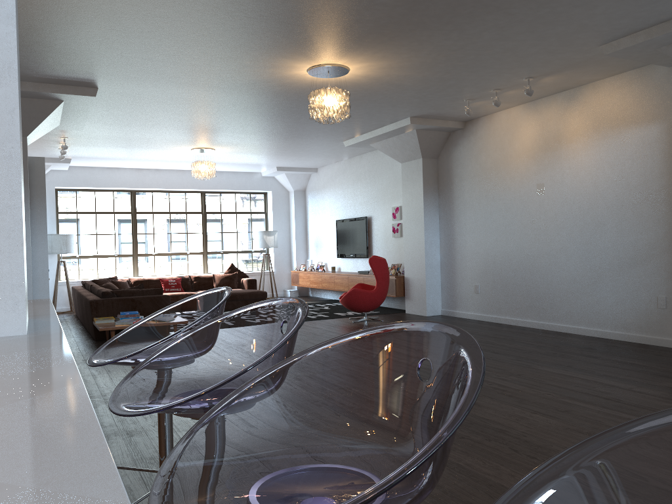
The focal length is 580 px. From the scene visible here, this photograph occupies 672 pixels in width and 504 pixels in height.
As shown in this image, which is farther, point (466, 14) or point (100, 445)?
point (466, 14)

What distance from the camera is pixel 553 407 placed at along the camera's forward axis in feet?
13.1

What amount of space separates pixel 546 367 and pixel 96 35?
488cm

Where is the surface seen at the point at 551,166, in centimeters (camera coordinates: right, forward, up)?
(274, 740, 109)

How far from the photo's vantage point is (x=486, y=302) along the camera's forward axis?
854 centimetres

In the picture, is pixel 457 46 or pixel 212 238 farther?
pixel 212 238

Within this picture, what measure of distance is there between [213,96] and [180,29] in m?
2.14

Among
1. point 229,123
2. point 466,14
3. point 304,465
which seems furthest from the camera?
point 229,123

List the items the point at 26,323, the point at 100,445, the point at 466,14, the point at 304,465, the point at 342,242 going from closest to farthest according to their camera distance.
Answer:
the point at 100,445 → the point at 304,465 → the point at 26,323 → the point at 466,14 → the point at 342,242

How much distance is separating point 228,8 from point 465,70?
9.27 ft

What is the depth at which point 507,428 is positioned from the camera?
359 centimetres

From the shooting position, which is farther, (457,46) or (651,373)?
(457,46)

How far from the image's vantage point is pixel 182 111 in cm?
760

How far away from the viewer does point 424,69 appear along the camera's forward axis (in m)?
6.13

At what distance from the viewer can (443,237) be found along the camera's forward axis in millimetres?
9376

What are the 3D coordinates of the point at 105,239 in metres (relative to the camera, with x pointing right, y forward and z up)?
(-4.98, 12.61, 0.28)

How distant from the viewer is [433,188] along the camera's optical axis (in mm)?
9430

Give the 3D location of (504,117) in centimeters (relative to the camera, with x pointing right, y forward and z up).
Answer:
(234, 810, 188)

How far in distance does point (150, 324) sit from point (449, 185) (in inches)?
298

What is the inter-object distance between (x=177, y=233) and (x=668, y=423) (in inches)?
526

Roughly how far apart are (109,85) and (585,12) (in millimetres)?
4781

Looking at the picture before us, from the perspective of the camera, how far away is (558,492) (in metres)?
0.55

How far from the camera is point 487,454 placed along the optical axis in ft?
10.4
